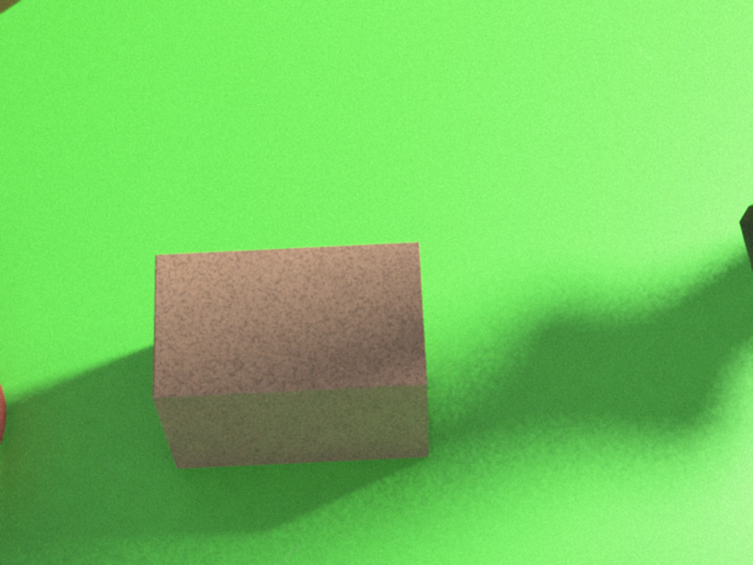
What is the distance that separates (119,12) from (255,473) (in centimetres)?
27.4

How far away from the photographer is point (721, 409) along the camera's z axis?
886 millimetres

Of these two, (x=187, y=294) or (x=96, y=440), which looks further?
(x=96, y=440)

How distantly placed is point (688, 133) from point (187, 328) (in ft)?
0.958

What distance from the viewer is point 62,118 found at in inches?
38.20

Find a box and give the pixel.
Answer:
[291, 355]

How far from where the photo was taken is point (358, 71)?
0.977 meters

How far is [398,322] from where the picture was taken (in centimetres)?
81.7

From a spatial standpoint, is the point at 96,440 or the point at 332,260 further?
the point at 96,440

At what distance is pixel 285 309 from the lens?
822 millimetres

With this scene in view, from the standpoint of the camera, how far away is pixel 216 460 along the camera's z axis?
872 mm

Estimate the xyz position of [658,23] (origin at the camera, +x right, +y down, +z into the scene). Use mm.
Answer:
(148, -136, 985)

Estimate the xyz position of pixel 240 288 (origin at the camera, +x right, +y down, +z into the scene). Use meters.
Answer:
(-0.060, 0.003, 0.827)

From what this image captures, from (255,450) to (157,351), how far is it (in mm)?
78

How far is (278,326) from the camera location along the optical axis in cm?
81.8

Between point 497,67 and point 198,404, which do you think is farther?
point 497,67

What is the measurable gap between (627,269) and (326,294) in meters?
0.174

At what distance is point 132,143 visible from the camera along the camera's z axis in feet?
3.156
